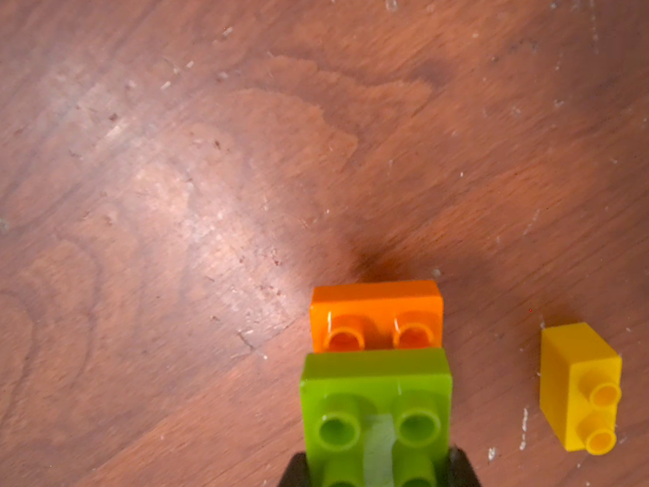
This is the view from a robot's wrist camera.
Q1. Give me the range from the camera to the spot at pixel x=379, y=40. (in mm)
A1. 100 millimeters

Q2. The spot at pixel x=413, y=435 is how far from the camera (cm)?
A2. 7.9 centimeters

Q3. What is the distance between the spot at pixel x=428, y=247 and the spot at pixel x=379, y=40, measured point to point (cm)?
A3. 5.5 centimeters

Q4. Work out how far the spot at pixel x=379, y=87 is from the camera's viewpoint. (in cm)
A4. 10.4 centimeters

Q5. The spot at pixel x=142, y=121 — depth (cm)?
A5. 11.2 centimeters

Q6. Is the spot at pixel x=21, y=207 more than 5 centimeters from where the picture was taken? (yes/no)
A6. yes

